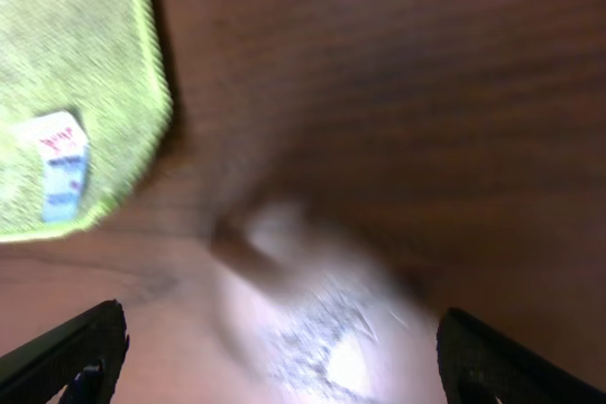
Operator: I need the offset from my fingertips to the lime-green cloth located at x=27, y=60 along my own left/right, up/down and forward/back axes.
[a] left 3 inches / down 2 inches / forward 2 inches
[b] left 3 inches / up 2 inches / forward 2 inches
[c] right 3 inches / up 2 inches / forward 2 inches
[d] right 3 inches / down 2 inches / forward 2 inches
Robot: b
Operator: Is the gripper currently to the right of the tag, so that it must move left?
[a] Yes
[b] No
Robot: a
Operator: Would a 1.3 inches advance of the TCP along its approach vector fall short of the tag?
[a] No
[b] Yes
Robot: b
